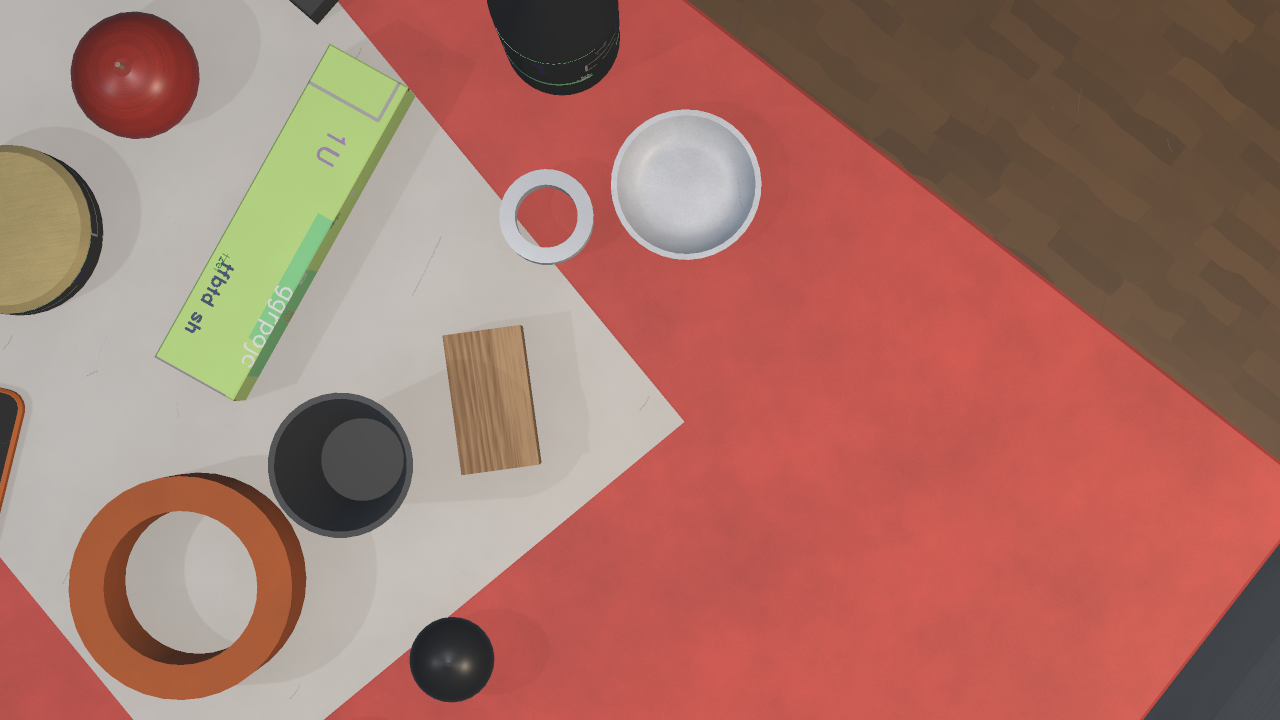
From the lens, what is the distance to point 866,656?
117.9 cm

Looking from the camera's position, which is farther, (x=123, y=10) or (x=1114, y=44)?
(x=1114, y=44)

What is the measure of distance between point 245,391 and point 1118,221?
3.379 feet

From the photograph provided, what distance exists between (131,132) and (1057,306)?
47.9 cm

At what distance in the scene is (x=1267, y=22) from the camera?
6.497ft

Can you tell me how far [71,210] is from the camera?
1.145 metres

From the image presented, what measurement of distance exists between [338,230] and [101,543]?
197 mm

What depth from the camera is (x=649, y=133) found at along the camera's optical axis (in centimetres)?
117.1

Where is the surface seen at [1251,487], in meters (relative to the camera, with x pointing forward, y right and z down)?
(1.180, 0.315, 0.066)

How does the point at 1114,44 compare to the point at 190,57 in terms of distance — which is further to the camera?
the point at 1114,44

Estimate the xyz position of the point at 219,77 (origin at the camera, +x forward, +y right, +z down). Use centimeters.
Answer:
(118.1, -21.7, -14.6)

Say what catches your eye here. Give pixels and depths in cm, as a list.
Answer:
- bowl (686, 184): 117.8 cm

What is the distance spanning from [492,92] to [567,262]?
96mm

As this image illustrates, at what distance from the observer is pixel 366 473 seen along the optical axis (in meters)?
1.174

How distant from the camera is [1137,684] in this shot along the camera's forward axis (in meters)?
1.179

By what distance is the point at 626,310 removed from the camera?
1.181 meters

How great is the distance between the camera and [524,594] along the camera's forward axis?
1.179 m
